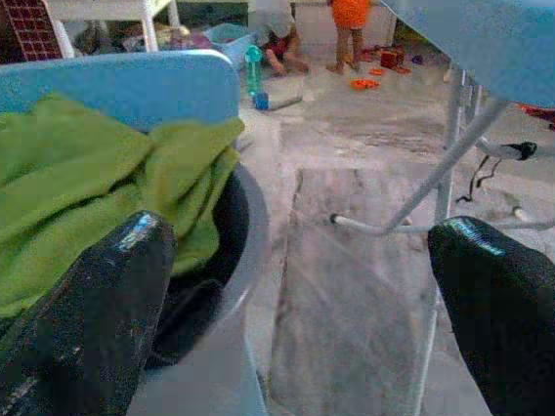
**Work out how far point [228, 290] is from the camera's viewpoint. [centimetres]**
23.1 cm

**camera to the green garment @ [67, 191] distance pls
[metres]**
0.273 m

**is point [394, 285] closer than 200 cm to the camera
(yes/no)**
yes

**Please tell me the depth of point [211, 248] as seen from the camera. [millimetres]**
309 mm

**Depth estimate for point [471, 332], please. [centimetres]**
8.5 cm

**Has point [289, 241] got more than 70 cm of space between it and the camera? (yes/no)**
yes

